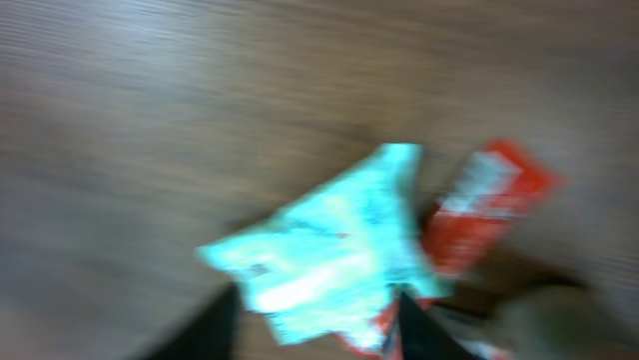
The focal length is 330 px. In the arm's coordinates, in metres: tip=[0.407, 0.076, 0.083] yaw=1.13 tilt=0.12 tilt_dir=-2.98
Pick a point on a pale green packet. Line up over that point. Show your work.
Pale green packet: at (318, 261)
Going straight down, the gripper lands at: (327, 201)
Offset right in the image ≈ -0.004 m
Offset up in the image ≈ -0.032 m
Image right, in the arm's axes = (cos(yaw), sin(yaw)) = (cos(1.13), sin(1.13)) = (0.427, 0.904)
Image up, in the arm's axes = (-sin(yaw), cos(yaw)) = (-0.904, 0.427)
Move = offset right × image right + offset up × image up = -0.004 × (0.427, 0.904) + (-0.032) × (-0.904, 0.427) = (0.027, -0.017) m
Goal = tip + move = (0.407, 0.076) + (0.027, -0.017) = (0.434, 0.059) m
Distance to move = √(0.027² + (-0.017)²) = 0.032 m
Already lined up (within 0.02 m)? 0.032 ≥ 0.02, so no
